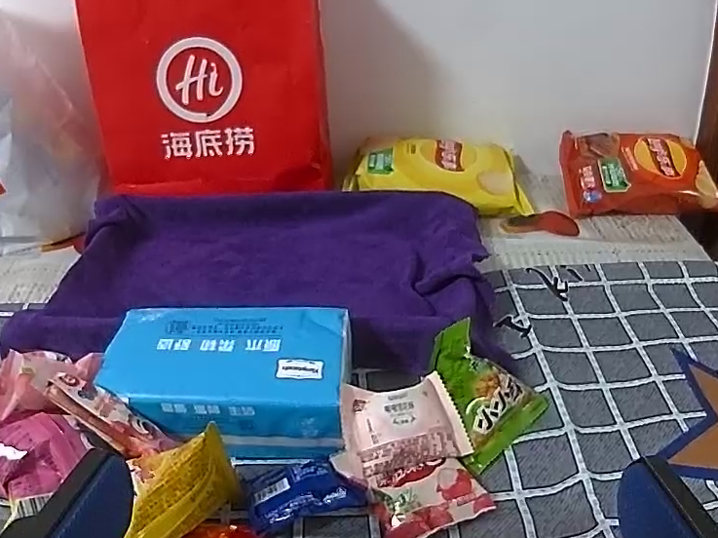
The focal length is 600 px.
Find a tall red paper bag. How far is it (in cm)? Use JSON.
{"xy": [203, 49], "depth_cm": 50.4}
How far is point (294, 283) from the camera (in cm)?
50.6
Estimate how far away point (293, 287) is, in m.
0.500
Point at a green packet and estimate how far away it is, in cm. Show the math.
Position in the image: (495, 405)
Endpoints: (433, 358), (513, 439)
Apparent size = √((513 - 433)² + (439 - 358)²) = 114 px
Real size ≈ 7.2 cm
Depth = focal length × real size / apparent size = 600 × 7.2 / 114 = 37.9 cm
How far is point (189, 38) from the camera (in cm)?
49.9
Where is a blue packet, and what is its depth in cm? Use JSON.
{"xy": [289, 493], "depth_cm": 31.0}
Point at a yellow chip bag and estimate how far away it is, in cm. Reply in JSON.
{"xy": [180, 484], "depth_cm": 27.4}
